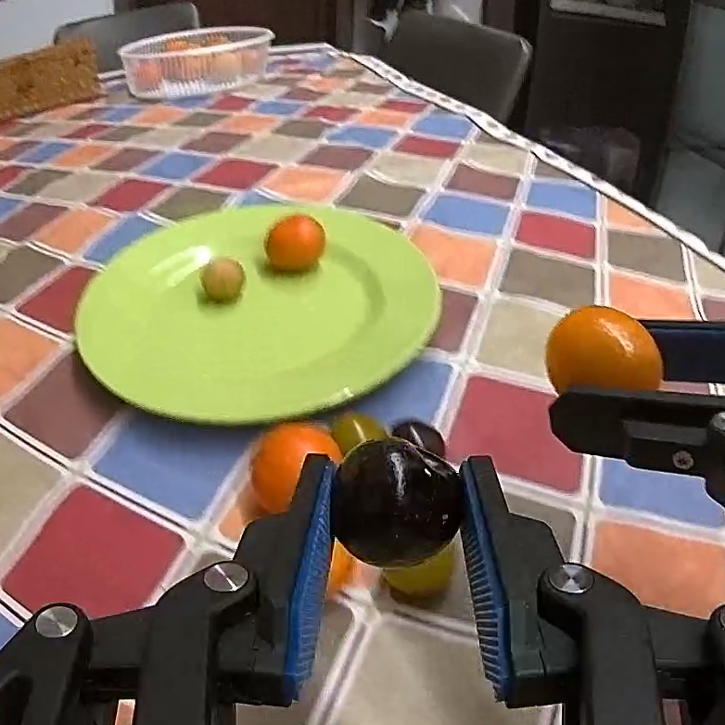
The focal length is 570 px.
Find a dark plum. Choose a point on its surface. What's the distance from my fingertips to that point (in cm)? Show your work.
Where the fingertips would meet: pixel (396, 476), depth ≈ 13.1 cm
Dark plum: pixel (395, 498), depth ≈ 10.3 cm
Forward = object depth - fingertip depth = 10.3 - 13.1 = -2.8 cm
Right of the fingertips ≈ 0.0 cm
Down from the fingertips ≈ -0.3 cm
Distance = √(forward² + right² + down²) = √((-2.8)² + 0.0² + (-0.3)²) = 2.8 cm
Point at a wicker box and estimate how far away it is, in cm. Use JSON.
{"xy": [60, 75], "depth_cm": 75.7}
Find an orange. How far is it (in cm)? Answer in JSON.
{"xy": [596, 347], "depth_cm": 14.4}
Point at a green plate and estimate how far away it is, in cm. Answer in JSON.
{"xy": [302, 343], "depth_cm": 31.7}
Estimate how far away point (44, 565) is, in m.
0.195
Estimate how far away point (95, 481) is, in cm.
23.4
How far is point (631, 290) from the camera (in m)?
0.387
